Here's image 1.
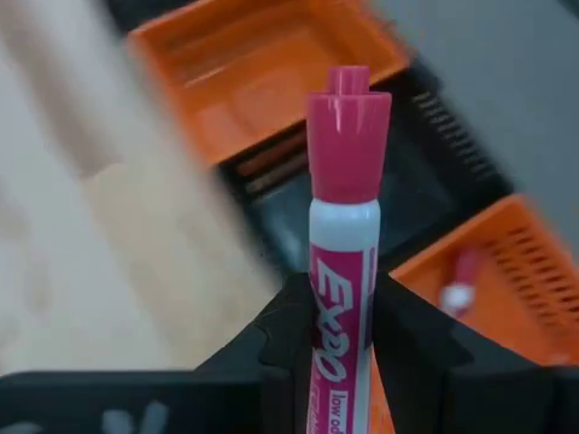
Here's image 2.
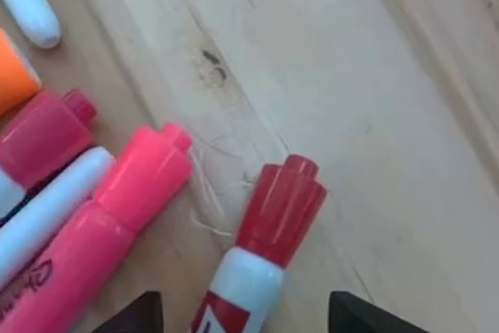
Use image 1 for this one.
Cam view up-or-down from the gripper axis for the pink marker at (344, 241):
Up.
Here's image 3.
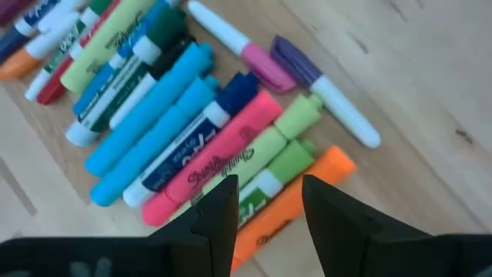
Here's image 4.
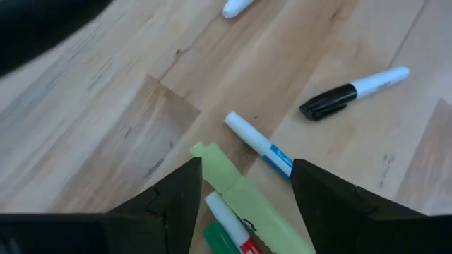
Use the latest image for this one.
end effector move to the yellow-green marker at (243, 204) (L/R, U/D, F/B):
2 mm to the left / 24 mm down / 4 mm forward.
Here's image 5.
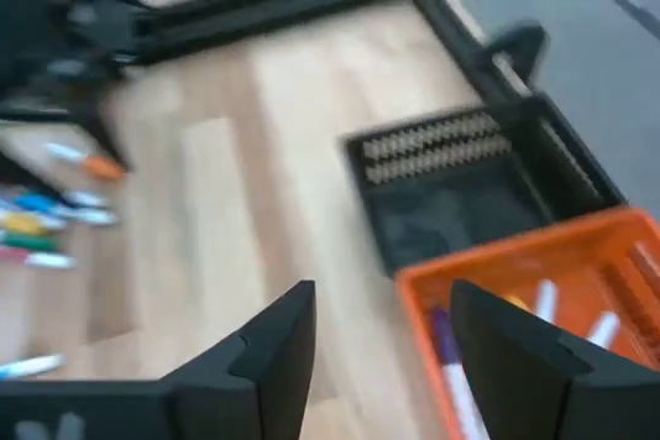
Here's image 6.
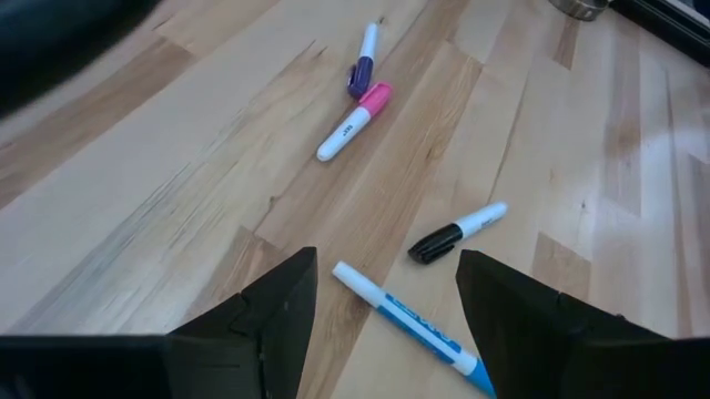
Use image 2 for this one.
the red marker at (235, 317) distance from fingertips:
5 mm.
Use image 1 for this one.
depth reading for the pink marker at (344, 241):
86 mm.
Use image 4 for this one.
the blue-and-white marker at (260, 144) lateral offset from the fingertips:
9 mm to the right.
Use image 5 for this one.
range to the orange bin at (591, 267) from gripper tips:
223 mm.
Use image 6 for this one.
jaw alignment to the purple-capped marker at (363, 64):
7 mm to the left / 61 mm up.
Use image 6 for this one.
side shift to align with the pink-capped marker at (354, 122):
13 mm to the left.
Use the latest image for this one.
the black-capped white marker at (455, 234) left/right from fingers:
50 mm to the right.
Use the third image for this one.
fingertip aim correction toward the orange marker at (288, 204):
14 mm to the right / 33 mm down.
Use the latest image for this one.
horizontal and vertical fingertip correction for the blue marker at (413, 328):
19 mm to the right / 71 mm down.
